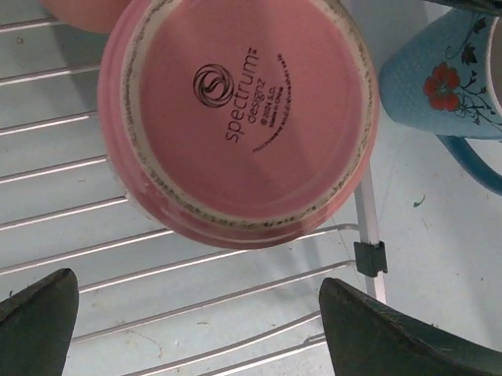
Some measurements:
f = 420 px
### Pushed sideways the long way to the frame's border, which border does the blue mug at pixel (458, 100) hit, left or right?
Left.

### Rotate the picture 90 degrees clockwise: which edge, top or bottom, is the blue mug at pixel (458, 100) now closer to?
Bottom.

